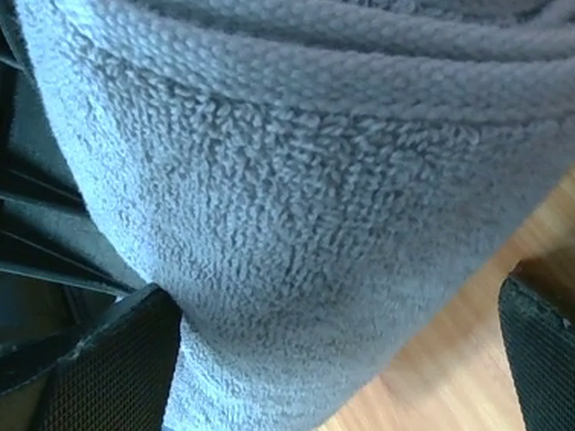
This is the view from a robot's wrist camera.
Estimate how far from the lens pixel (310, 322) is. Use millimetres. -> Somewhere near 116 mm.
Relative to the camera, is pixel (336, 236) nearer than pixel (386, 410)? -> yes
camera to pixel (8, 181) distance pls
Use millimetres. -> It's 175 mm away.
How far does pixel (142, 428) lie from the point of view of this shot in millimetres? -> 123 mm.
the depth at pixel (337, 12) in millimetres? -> Estimated at 72 mm.
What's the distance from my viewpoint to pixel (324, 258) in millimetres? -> I'd say 99 mm.
